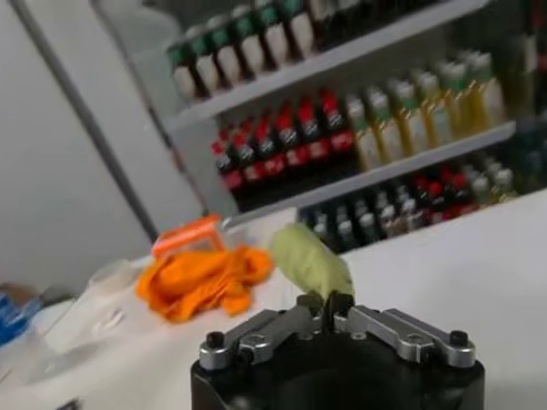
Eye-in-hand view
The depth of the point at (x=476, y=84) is 98.7 cm.
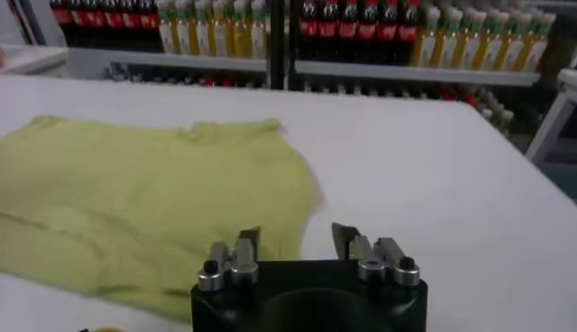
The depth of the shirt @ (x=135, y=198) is 39.1 cm.
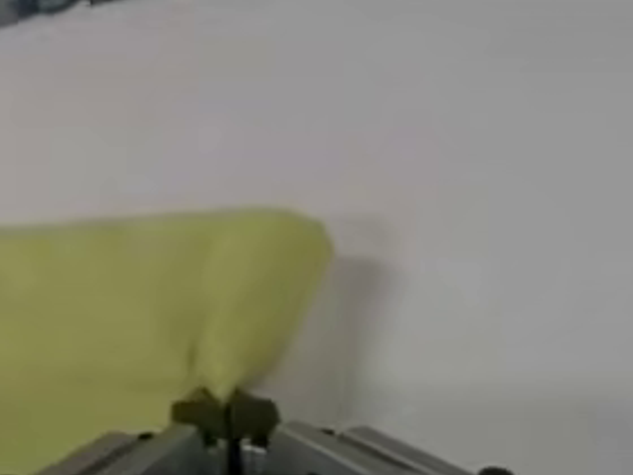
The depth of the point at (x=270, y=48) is 42.9 cm.
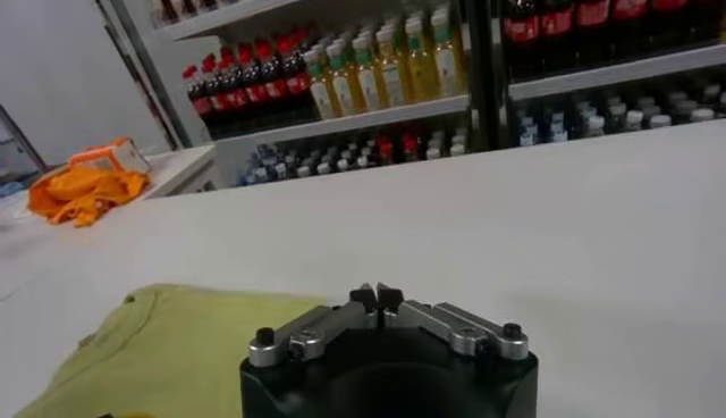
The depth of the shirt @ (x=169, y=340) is 37.6 cm.
